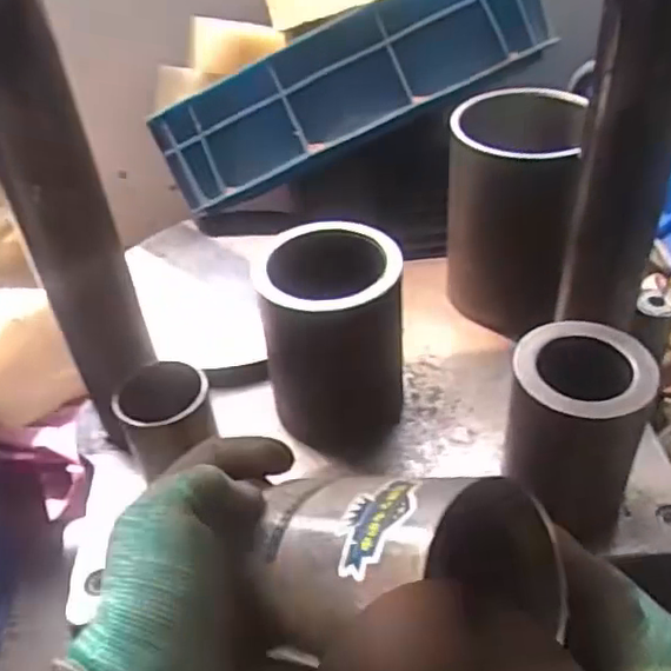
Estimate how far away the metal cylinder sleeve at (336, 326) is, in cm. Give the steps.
Edges: (328, 220), (328, 456)
True span ≈ 19.0 cm
Apparent span = 456 - 220 = 236 px
Focal length ≈ 720 px
Distance from the camera = focal length × true span / apparent span = 720 × 19.0 / 236 = 58.0 cm
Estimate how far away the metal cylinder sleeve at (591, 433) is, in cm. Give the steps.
Edges: (585, 321), (585, 546)
True span ≈ 16.0 cm
Apparent span = 546 - 321 = 225 px
Distance from the camera = focal length × true span / apparent span = 720 × 16.0 / 225 = 51.2 cm
